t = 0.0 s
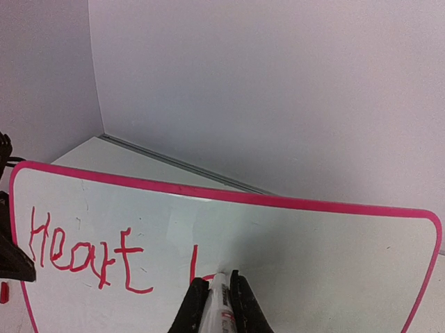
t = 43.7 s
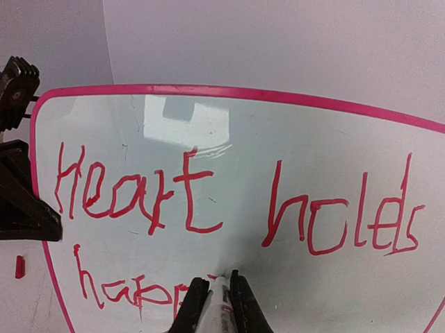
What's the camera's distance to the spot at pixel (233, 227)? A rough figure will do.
Around 13 centimetres.

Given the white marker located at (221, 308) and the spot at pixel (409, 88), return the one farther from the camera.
The more distant is the spot at pixel (409, 88).

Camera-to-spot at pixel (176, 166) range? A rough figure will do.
About 13 centimetres from the camera.

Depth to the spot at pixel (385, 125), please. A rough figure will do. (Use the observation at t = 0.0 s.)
About 36 centimetres from the camera.

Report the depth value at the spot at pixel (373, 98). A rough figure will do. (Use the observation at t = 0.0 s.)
Approximately 35 centimetres.

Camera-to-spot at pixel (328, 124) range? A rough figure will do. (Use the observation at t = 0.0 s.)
The depth is 42 centimetres.

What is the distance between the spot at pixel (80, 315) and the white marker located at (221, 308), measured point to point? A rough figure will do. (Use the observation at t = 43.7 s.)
Around 18 centimetres.

